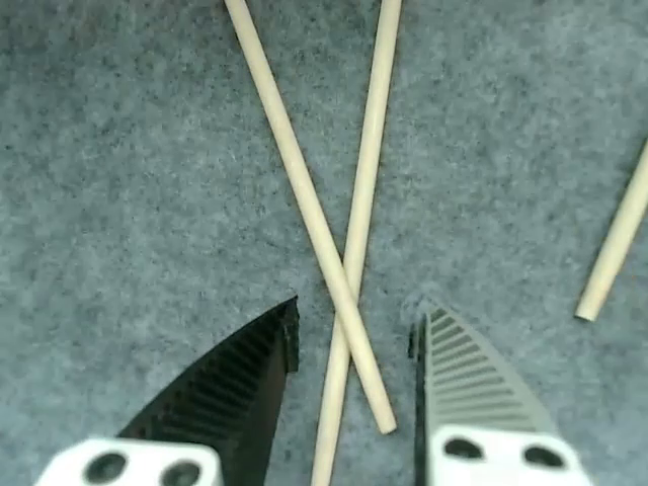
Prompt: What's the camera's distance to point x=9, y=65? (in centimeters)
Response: ~14 cm

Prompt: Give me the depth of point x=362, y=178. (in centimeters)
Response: ~12 cm

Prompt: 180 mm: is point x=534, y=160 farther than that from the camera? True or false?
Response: False

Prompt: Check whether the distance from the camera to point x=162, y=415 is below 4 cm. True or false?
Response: False

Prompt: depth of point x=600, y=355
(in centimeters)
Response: ~12 cm

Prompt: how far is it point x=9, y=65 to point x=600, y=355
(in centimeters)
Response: ~19 cm

